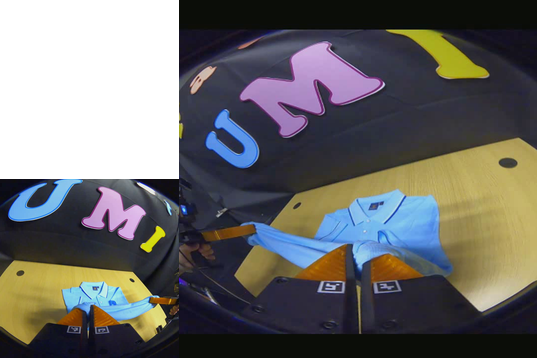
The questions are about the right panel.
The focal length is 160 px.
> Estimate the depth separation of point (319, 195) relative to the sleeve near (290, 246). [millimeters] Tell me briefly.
About 509 mm further away.
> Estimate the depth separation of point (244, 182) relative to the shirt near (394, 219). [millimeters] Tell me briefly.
About 282 mm further away.
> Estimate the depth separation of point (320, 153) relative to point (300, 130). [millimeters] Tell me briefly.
About 84 mm further away.
